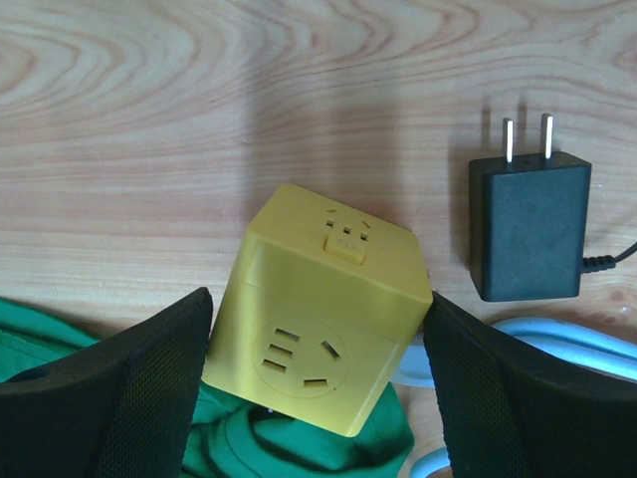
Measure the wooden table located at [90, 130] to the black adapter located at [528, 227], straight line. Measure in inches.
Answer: 6.8 inches
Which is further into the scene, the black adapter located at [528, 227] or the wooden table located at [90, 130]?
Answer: the wooden table
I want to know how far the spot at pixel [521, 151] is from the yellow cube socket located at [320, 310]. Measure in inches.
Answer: 3.9 inches
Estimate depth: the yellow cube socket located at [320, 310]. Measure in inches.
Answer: 4.9 inches
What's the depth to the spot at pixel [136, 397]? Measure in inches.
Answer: 3.4 inches
